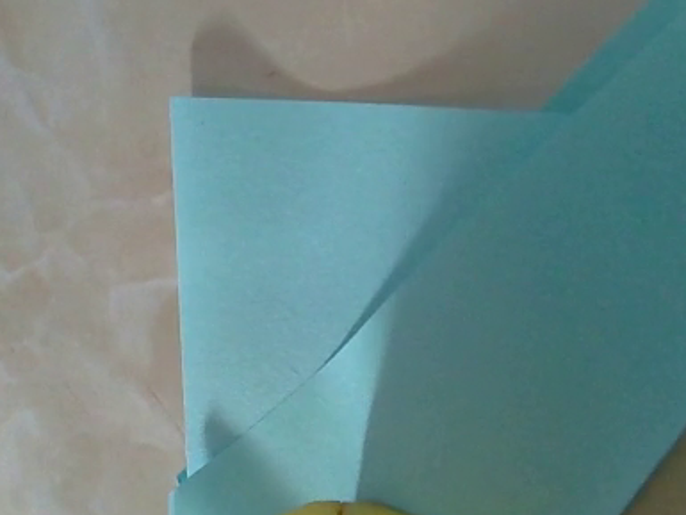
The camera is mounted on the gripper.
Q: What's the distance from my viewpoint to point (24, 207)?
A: Approx. 130 millimetres.
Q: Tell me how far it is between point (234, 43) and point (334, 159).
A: Approx. 22 millimetres.
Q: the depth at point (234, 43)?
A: Approx. 90 millimetres.
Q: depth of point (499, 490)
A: Approx. 76 millimetres.
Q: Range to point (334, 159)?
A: Approx. 82 millimetres.
